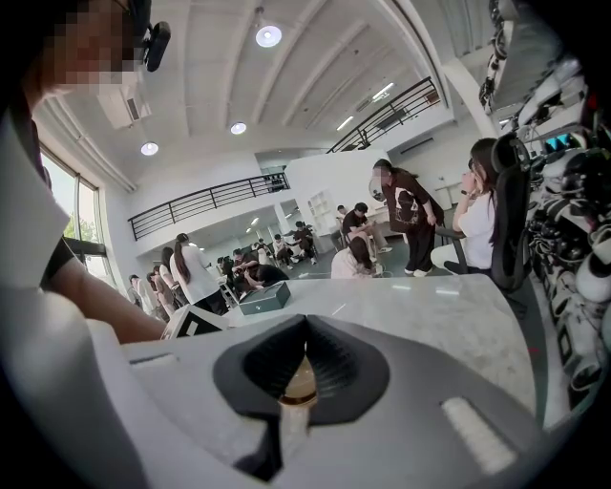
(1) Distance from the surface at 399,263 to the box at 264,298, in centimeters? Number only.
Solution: 222
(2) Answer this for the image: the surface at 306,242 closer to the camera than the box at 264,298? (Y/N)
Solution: N.
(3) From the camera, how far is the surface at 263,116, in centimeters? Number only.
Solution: 505
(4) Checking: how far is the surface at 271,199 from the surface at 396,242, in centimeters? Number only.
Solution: 459
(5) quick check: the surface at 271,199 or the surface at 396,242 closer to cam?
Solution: surface at 396,242
